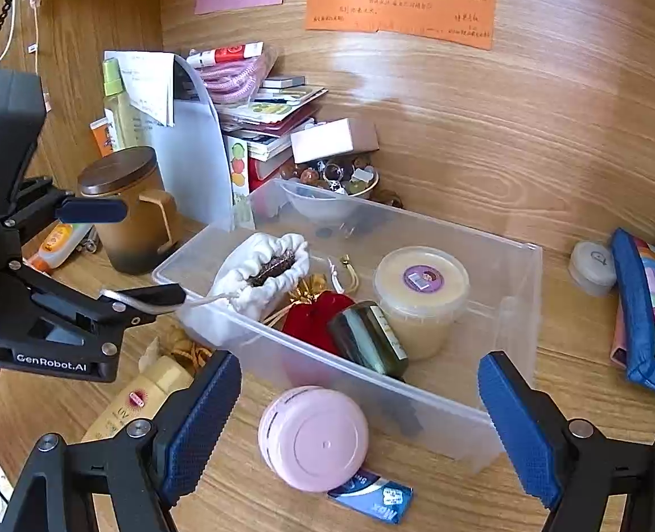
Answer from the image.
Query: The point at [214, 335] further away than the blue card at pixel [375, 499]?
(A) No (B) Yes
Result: (B) Yes
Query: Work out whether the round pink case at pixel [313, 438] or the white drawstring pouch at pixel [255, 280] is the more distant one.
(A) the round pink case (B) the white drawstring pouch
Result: (B) the white drawstring pouch
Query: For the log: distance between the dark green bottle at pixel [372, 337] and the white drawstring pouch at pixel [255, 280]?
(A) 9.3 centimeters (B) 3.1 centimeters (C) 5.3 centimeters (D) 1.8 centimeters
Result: (A) 9.3 centimeters
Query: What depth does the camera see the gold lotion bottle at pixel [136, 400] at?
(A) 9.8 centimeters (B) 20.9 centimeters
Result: (B) 20.9 centimeters
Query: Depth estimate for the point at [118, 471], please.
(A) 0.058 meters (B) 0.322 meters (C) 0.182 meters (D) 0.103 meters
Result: (A) 0.058 meters
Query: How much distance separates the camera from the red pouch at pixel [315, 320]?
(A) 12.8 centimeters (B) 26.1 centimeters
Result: (B) 26.1 centimeters
